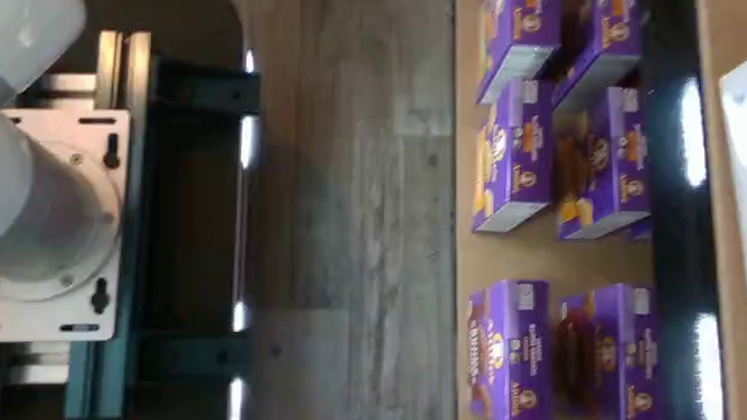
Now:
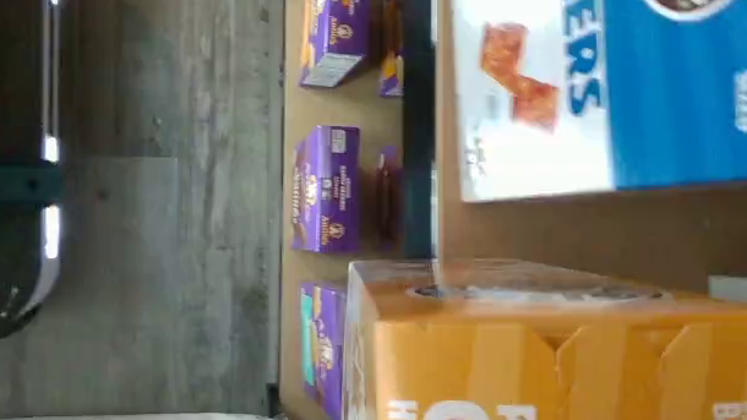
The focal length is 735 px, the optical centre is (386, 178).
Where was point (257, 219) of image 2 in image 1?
[430, 375]
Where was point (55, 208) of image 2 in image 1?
[240, 379]
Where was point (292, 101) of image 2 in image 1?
[463, 247]
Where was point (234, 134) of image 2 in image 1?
[403, 282]
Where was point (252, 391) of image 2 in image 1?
out of view
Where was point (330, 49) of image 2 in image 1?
[512, 198]
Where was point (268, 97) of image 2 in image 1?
[438, 244]
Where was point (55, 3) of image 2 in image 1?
[246, 167]
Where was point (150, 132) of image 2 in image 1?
[321, 283]
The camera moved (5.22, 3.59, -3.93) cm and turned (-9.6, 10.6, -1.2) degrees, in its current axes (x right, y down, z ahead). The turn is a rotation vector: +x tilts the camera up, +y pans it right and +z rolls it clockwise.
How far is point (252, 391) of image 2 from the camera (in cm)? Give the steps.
Match in image 1: out of view, so can't triangulate
Depth by eye: about 102.4 cm
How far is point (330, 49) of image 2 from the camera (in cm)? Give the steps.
Match in image 1: (512, 198)
Lens distortion: small
With the camera's turn undone = (512, 198) rotated by (9.6, -10.6, 1.2) degrees = (376, 76)
Parallax in x = 376 - 330 = 46 px
Pixels from centre = 376 - 386 = -10 px
Depth = (focal length * move right - pixels from centre * move ahead) / parallax = (735 * 5.22 - (-10) * (-3.93)) / 46 = (3836.7 - 39.3) / 46 = 3797.4 / 46 = 82.6 cm
